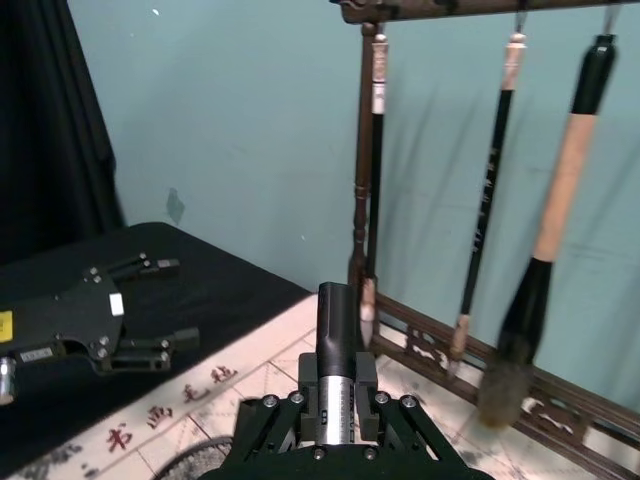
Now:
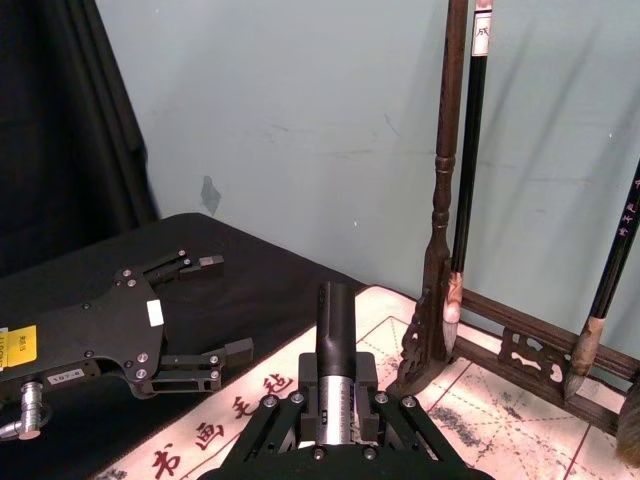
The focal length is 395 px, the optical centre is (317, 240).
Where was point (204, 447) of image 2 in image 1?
[154, 426]
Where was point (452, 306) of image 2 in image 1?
[366, 307]
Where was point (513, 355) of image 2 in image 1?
[414, 348]
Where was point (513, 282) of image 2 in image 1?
[429, 291]
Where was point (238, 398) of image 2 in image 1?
[187, 386]
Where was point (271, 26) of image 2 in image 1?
[234, 60]
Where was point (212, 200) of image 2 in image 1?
[176, 211]
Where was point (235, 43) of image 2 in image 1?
[202, 71]
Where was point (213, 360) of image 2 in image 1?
[164, 344]
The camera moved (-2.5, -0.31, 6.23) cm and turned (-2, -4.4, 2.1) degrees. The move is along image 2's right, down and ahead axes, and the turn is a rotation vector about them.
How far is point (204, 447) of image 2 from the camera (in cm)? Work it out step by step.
Match in image 1: (154, 426)
Lens distortion: small
Without the rotation = (154, 426) rotated by (2, 4.4, -2.1) degrees = (197, 410)
Disparity in y = 410 - 447 = -37 px
Pixels from centre = 410 - 240 = 170 px
Depth = (focal length * move down - pixels from centre * move ahead) / disparity = (395 * (-0.31) - 170 * 6.23) / (-37) = (-122.45 - 1059.1) / (-37) = -1181.55 / (-37) = 31.9 cm
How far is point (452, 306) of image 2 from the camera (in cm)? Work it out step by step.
Match in image 1: (366, 307)
Lens distortion: small
Without the rotation = (366, 307) rotated by (2, 4.4, -2.1) degrees = (399, 291)
Disparity in x = 399 - 452 = -53 px
Pixels from centre = 399 - 317 = 82 px
Depth = (focal length * move right - pixels from centre * move ahead) / disparity = (395 * (-2.5) - 82 * 6.23) / (-53) = (-987.5 - 510.86) / (-53) = -1498.36 / (-53) = 28.3 cm
